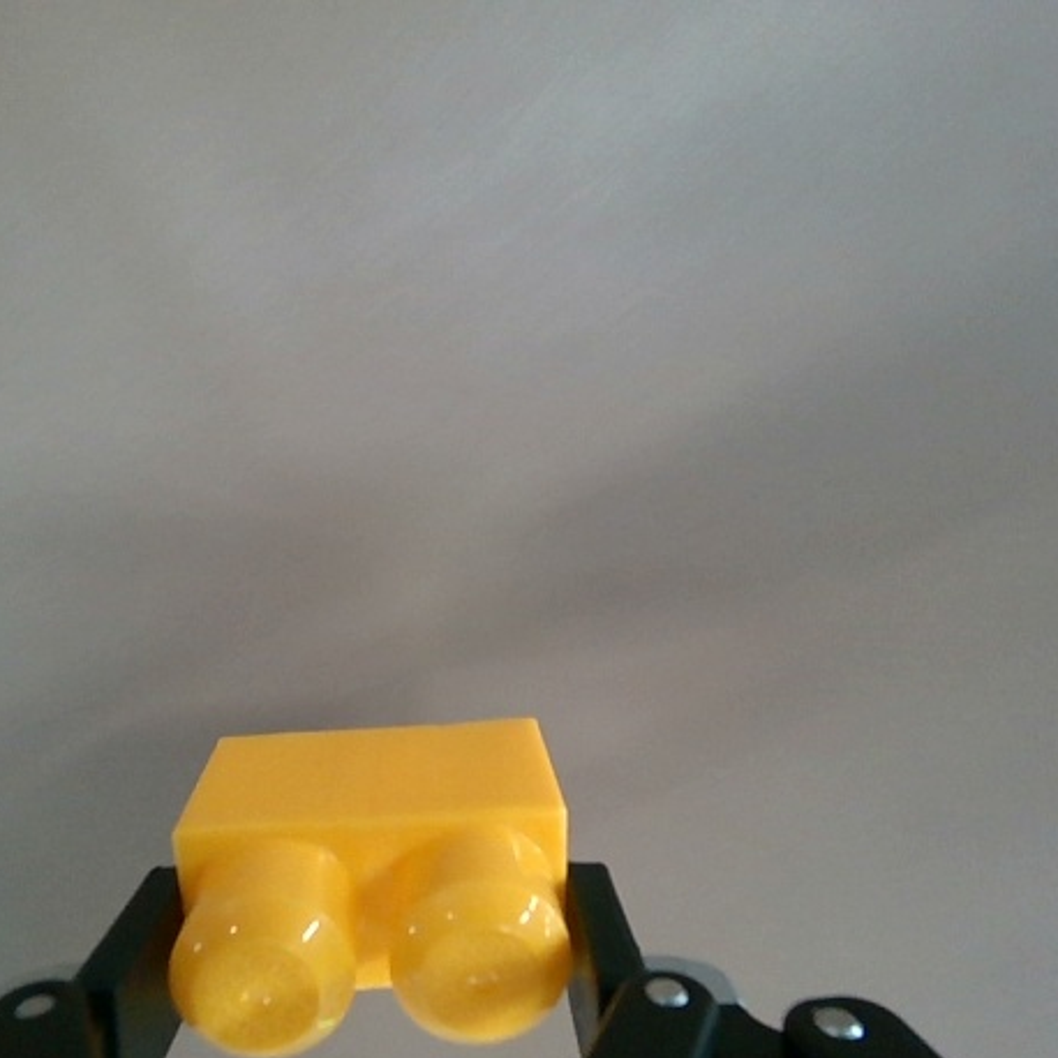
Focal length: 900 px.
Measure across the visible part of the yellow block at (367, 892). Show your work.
Physical size ~ 4.4 cm
Opposite edges: (358, 731), (373, 987)
Apparent size = sqrt((373 - 358)**2 + (987 - 731)**2) = 256 px
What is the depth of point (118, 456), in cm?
24.8
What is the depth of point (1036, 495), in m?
0.277
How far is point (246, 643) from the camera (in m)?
0.263
